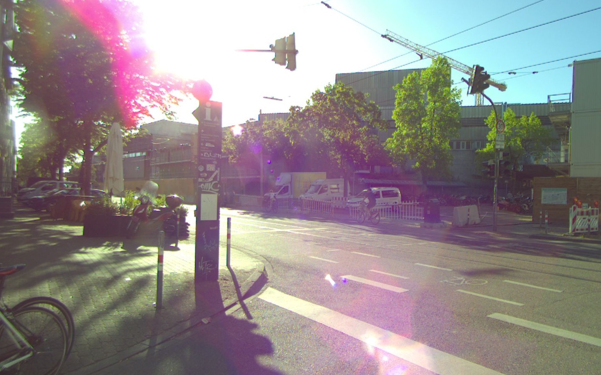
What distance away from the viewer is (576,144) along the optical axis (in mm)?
23115

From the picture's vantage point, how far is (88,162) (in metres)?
21.2

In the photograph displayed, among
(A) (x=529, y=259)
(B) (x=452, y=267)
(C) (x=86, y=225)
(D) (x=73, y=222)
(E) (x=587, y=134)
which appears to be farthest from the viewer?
(E) (x=587, y=134)

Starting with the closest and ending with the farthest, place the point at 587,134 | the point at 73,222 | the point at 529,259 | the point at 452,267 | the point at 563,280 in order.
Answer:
1. the point at 563,280
2. the point at 452,267
3. the point at 529,259
4. the point at 73,222
5. the point at 587,134

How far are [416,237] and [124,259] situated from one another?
31.1 feet

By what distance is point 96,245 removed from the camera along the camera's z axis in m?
9.18

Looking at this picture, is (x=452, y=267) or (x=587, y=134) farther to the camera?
(x=587, y=134)

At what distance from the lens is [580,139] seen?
2301 centimetres

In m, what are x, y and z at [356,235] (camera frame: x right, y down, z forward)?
(1.90, 1.59, 13.99)

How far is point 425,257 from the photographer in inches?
371

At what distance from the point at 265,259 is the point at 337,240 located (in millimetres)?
3472

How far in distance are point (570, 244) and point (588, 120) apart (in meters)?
13.2

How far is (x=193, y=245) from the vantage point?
633 centimetres

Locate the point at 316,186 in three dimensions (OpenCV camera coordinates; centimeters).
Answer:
(138, -4, 3577)

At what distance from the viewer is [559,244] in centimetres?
1290

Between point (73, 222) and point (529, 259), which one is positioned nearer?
point (529, 259)

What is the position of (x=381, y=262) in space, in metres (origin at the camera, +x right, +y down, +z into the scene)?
(1.75, 1.56, 8.83)

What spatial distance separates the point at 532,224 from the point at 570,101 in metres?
8.27

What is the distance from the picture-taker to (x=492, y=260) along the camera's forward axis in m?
9.30

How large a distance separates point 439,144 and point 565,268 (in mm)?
37359

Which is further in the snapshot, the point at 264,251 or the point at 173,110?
the point at 173,110

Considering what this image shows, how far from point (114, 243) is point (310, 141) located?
23250mm

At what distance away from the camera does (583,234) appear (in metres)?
15.7
